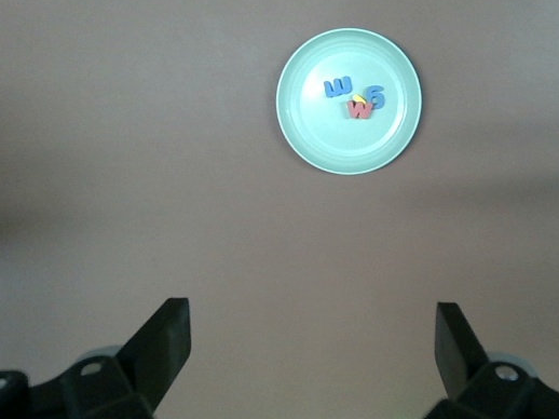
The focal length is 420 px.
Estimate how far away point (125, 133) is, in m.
0.632
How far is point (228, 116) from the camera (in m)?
0.616
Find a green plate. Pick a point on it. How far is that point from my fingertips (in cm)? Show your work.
Where the fingertips would meet: at (313, 322), depth ≈ 16.4 cm
Green plate: at (350, 86), depth ≈ 58.8 cm
Forward = object depth - fingertip depth = 58.8 - 16.4 = 42.4 cm
Right of the fingertips ≈ 2.5 cm
Down from the fingertips ≈ -17.1 cm
Distance = √(forward² + right² + down²) = √(42.4² + 2.5² + (-17.1)²) = 45.8 cm
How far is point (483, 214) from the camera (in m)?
0.611
